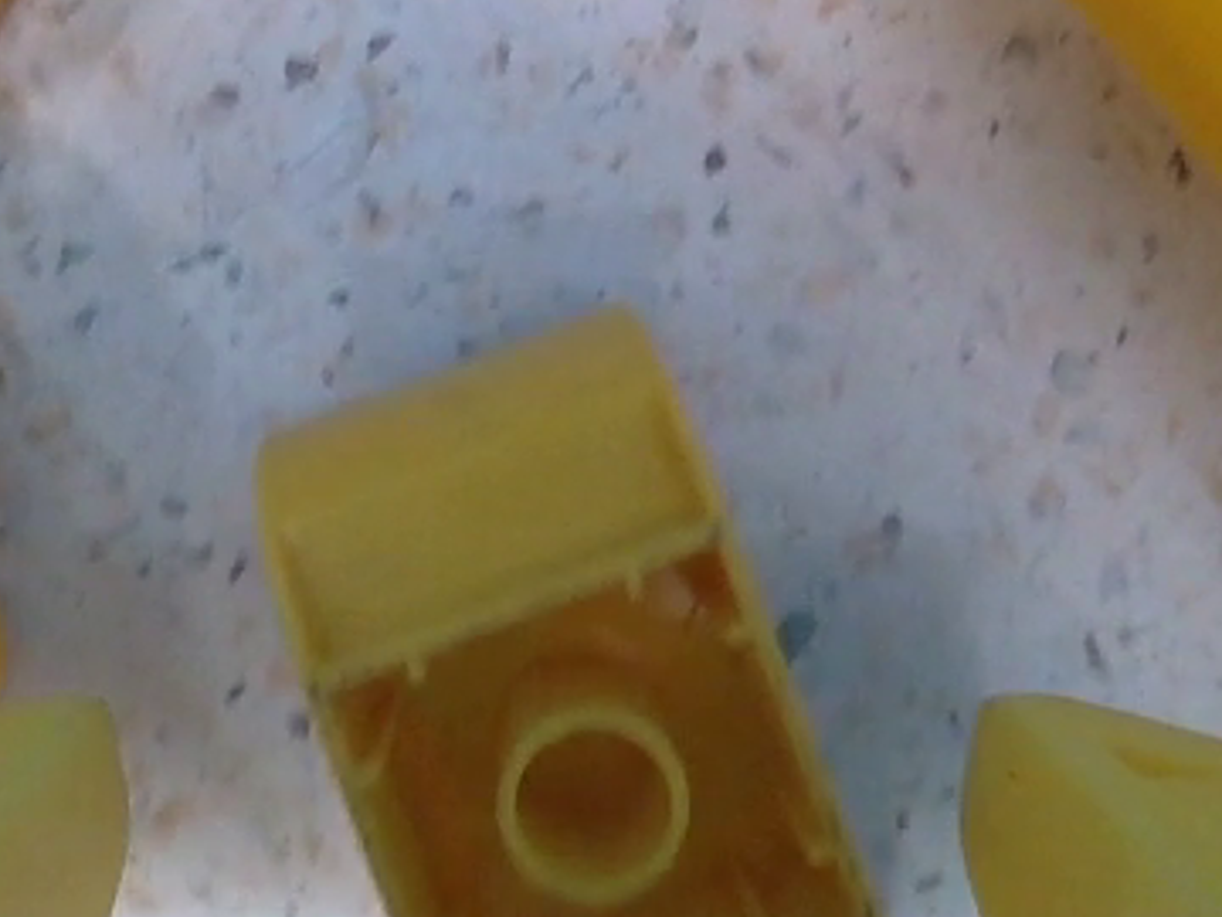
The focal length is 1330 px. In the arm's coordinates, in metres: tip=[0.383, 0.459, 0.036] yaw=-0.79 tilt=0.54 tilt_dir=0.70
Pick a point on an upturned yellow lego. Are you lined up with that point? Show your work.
Upturned yellow lego: at (568, 745)
Spot straight below the gripper: (540, 761)
Gap right in the image ≈ 0.002 m
Gap up in the image ≈ -0.001 m
Image right, in the arm's axes = (cos(yaw), sin(yaw)) = (cos(-0.79), sin(-0.79)) = (0.704, -0.710)
Image up, in the arm's axes = (-sin(yaw), cos(yaw)) = (0.710, 0.704)
Move = gap right × image right + gap up × image up = 0.002 × (0.704, -0.710) + (-0.001) × (0.710, 0.704) = (0.001, -0.002) m
New position = tip + move = (0.383, 0.459) + (0.001, -0.002) = (0.384, 0.457) m
Length of the move = √(0.001² + (-0.002)²) = 0.002 m
Lined up (within 0.02 m)? 0.002 < 0.02, so yes
